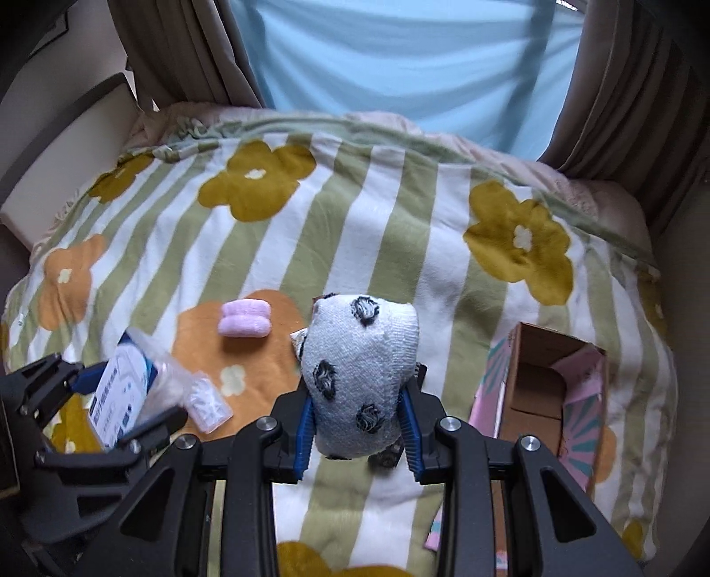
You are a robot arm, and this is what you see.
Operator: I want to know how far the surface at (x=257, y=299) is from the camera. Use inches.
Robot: I'd estimate 16.0 in.
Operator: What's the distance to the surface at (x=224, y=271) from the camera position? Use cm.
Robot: Its depth is about 41.9 cm.
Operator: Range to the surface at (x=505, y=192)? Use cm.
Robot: Somewhere near 46.0 cm.
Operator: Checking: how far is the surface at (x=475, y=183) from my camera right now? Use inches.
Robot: Maybe 18.8 in.
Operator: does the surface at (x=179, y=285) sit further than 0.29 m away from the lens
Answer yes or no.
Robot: yes
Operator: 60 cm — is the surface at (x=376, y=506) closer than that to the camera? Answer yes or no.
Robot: yes
